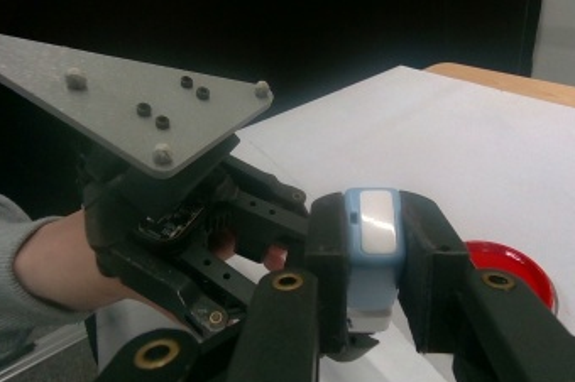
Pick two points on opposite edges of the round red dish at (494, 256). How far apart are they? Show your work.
True span ≈ 5.9 cm
Opposite edges: (468, 241), (554, 292)
Span in the image = √((554 − 468)² + (292 − 241)²) = 100 px
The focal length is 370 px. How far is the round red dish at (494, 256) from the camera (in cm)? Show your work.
Depth = focal length × true span / span in the image = 370 × 5.9 / 100 = 21.8 cm
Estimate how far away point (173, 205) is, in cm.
14.2
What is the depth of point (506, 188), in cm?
31.3
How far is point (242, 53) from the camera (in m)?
0.725
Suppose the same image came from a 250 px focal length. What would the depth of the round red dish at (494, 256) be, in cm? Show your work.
Depth = focal length × true span / span in the image = 250 × 5.9 / 100 = 14.8 cm
